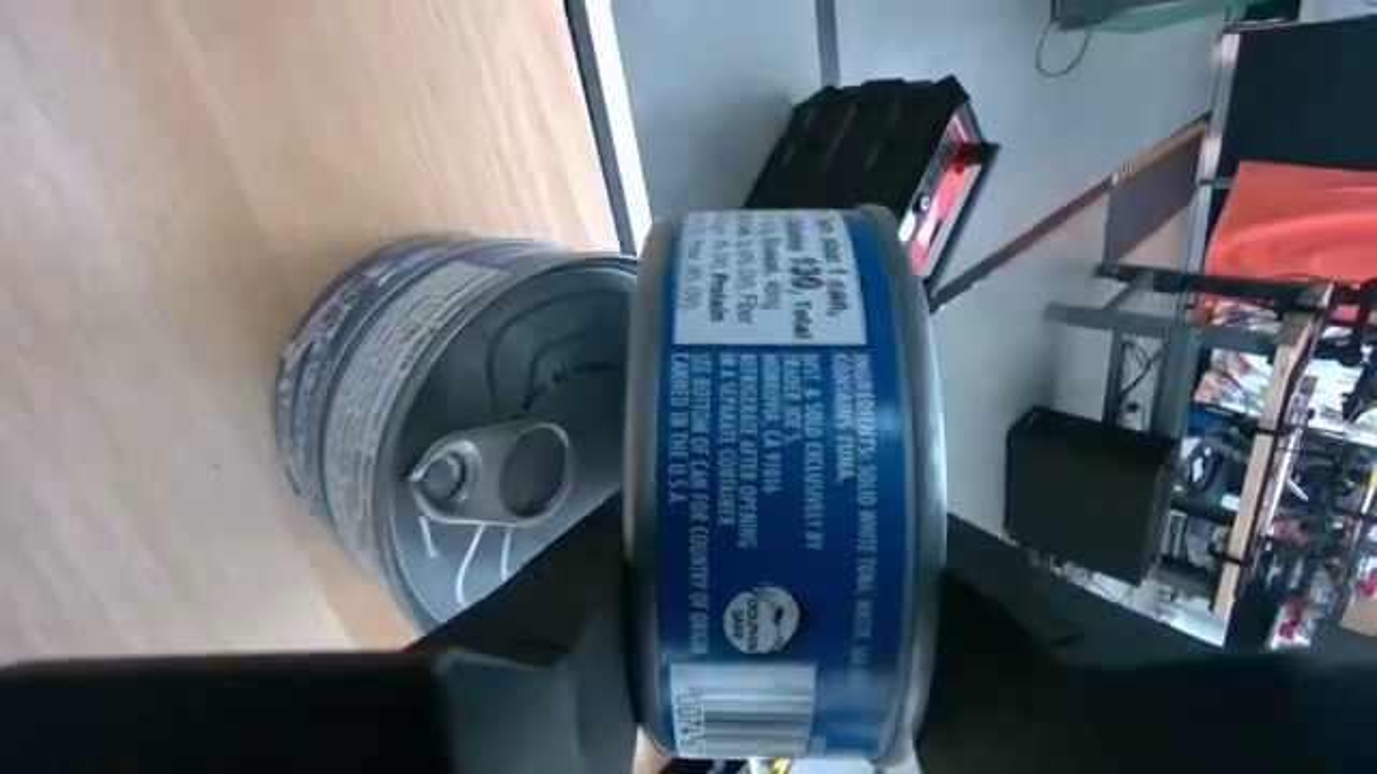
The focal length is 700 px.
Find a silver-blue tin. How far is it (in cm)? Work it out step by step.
Position in the image: (786, 474)
Edges: (625, 490), (943, 490)
Apparent span = 943 - 625 = 318 px
True span ≈ 3.4 cm
Depth = focal length · true span / apparent span = 700 · 3.4 / 318 = 7.5 cm
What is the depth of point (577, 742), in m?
0.060
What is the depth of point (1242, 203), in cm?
374.3
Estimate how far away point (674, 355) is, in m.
0.079
